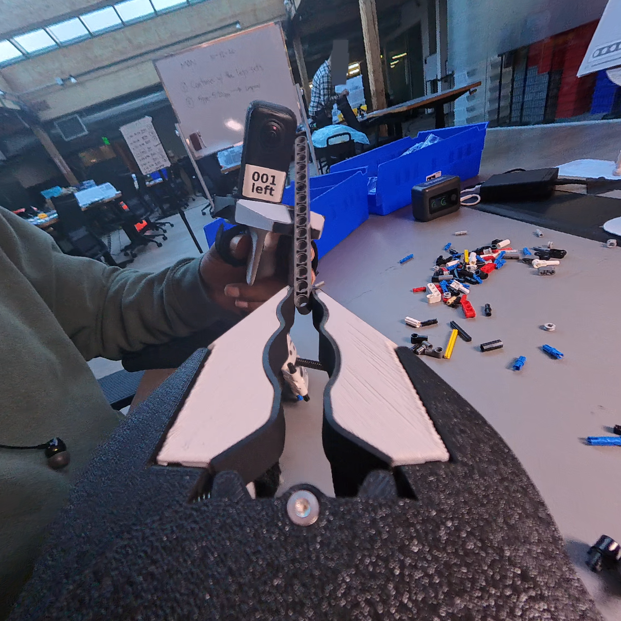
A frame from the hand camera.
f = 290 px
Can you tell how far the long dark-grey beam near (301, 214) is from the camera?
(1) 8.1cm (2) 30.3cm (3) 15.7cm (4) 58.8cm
(3) 15.7cm

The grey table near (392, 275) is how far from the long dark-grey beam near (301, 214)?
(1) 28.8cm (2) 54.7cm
(1) 28.8cm

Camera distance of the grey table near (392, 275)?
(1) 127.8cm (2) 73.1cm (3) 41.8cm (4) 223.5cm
(3) 41.8cm

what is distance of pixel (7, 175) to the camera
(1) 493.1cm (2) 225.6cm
(1) 493.1cm

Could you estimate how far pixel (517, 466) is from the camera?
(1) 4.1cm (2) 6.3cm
(2) 6.3cm

